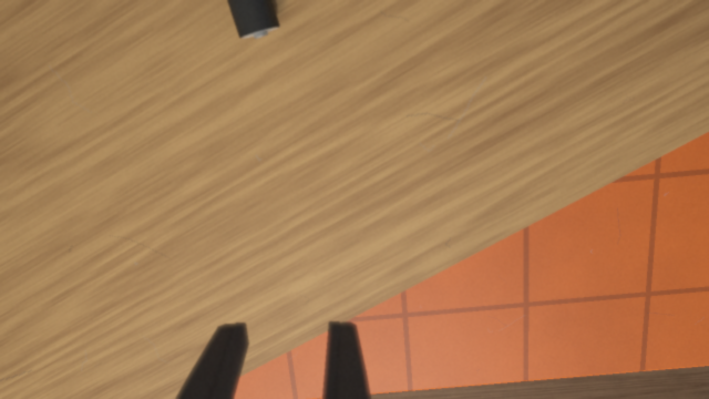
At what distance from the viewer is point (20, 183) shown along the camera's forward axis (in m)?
0.20

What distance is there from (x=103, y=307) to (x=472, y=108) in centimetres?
16.6

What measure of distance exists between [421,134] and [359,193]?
3.2 centimetres

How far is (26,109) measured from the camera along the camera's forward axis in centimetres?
18.9

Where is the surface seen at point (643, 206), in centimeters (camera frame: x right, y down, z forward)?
(11.3, 0.3, 20.4)

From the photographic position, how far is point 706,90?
0.621ft

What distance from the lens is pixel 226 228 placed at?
0.20 m

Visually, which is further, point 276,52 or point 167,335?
point 167,335

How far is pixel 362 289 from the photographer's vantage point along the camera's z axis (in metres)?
0.21

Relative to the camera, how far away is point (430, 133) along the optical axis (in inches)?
7.60

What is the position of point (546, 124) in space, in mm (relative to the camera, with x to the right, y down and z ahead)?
(71, -28, 192)

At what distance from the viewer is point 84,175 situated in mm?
196

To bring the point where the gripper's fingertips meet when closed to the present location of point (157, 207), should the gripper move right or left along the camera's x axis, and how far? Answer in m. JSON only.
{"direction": "left", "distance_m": 0.061}

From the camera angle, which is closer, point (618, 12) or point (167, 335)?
point (618, 12)

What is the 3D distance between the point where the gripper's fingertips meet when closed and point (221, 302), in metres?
0.11

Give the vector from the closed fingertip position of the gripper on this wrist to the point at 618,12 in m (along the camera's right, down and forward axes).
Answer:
(0.106, -0.093, 0.070)

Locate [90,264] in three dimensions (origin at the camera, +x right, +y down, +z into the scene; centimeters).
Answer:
(-10.5, 2.6, 20.7)

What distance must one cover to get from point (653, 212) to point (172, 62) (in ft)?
0.62

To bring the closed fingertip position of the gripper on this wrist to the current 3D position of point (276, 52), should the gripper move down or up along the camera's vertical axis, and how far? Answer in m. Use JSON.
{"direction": "up", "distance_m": 0.080}

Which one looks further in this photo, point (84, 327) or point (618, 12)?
point (84, 327)

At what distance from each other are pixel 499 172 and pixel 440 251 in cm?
3.8

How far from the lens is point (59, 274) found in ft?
0.68

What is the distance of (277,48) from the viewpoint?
18.4cm

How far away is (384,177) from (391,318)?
0.06 meters

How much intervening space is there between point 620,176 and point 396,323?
0.345ft
